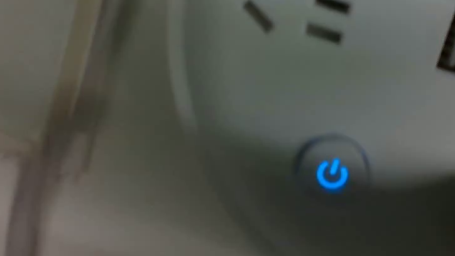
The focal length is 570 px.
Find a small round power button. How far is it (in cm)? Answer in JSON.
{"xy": [330, 159], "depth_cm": 12.1}
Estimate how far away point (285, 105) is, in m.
0.12
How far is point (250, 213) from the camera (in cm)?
12.8
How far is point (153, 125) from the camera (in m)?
0.16
